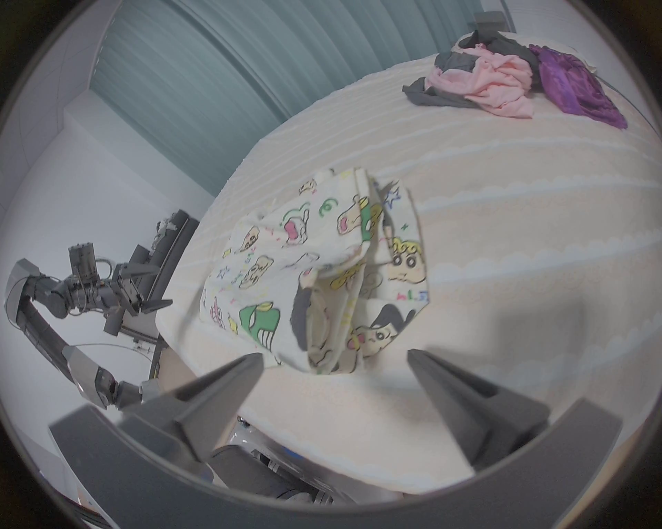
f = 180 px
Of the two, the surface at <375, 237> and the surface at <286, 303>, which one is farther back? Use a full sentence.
Between the surface at <375, 237> and the surface at <286, 303>, the more distant from the lens is the surface at <375, 237>.
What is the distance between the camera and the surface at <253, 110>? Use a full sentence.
Seen from the camera, the surface at <253, 110> lies at a depth of 113.2cm.
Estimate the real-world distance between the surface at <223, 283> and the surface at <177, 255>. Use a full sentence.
The surface at <177, 255> lies at a distance from the surface at <223, 283> of about 225.2cm.
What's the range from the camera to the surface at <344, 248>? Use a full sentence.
Relative to the camera, the surface at <344, 248> sits at a depth of 15.5cm.
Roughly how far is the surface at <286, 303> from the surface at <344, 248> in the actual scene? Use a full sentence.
Measured point to point, the surface at <286, 303> and the surface at <344, 248> are 7.1cm apart.
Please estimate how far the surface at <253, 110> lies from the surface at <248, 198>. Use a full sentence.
The vector from the surface at <253, 110> to the surface at <248, 198> has a length of 134.7cm.
